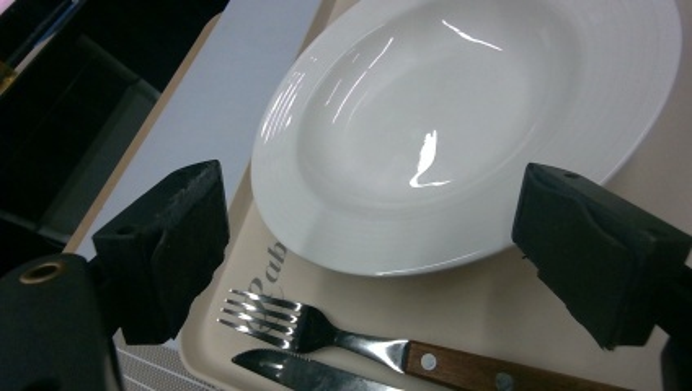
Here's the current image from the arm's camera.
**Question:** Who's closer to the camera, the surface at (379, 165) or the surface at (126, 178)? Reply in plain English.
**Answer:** The surface at (379, 165) sits closer.

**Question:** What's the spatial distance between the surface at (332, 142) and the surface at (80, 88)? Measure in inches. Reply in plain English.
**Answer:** Roughly 68.4 inches.

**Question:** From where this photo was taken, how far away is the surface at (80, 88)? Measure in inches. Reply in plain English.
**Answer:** 59.1 inches, roughly.

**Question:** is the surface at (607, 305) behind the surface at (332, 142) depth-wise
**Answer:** Nope

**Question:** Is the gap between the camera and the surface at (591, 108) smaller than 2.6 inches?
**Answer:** Nope

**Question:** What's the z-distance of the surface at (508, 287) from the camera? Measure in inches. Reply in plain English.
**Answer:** The camera is 5.7 inches from the surface at (508, 287).

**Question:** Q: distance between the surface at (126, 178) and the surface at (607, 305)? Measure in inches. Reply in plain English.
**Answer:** Roughly 18.4 inches in a straight line.

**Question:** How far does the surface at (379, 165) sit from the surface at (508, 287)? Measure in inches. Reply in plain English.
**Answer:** ~4.0 inches

